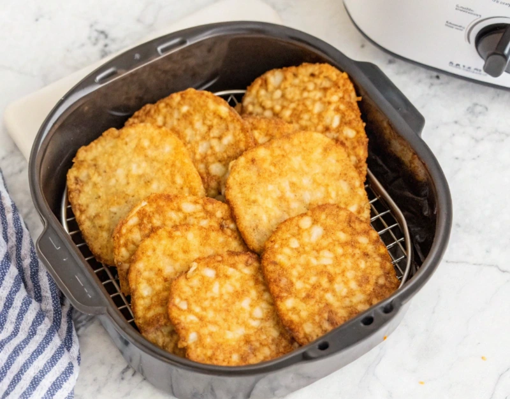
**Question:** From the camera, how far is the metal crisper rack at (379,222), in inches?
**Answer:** It's about 26.6 in away.

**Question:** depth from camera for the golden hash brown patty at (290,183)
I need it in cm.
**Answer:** The depth is 63.4 cm.

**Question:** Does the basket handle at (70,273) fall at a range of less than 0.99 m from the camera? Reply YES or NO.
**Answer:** YES

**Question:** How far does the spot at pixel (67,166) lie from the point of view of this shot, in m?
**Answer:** 0.658 m.

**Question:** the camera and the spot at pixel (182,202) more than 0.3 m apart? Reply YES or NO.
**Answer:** YES

